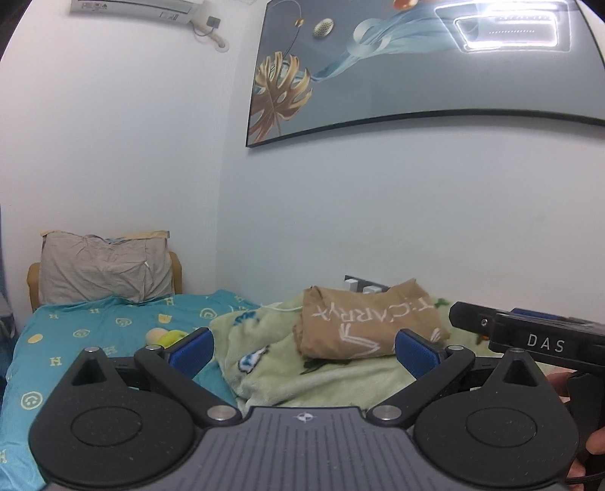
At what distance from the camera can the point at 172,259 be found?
137.6cm

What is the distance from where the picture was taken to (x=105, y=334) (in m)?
0.80

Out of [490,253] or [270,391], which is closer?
[270,391]

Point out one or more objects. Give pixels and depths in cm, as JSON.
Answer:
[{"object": "bed", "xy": [87, 336], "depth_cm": 74.6}, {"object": "green blanket", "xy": [287, 362], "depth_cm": 52.1}, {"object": "folded tan garment", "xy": [368, 325], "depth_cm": 49.8}]

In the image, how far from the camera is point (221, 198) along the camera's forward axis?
156.2 cm

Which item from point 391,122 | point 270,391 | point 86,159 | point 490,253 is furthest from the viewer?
point 86,159

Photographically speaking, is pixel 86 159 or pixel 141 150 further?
pixel 141 150

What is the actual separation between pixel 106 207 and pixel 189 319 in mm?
750

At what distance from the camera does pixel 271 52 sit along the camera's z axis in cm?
112.7

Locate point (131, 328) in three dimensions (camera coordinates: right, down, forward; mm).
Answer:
(-659, 248, 898)

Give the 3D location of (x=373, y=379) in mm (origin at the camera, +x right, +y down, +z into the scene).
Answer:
(110, 193, 428)

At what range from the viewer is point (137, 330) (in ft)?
2.92

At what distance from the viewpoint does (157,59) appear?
1114 millimetres

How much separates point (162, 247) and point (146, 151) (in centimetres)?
53.2

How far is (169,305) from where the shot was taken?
46.01 inches

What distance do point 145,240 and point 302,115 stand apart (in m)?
0.94

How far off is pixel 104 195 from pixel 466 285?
1.58 m

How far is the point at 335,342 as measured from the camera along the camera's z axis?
0.47m
